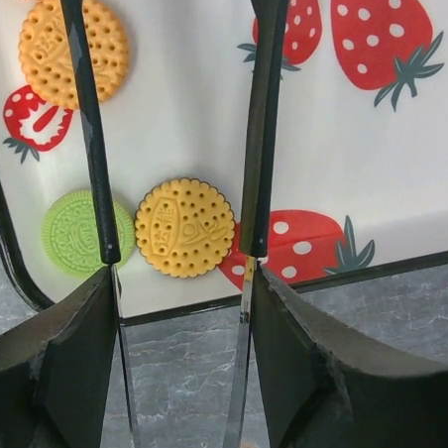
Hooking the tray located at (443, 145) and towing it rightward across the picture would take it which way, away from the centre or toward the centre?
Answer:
away from the centre
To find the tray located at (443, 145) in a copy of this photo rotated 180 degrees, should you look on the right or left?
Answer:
left
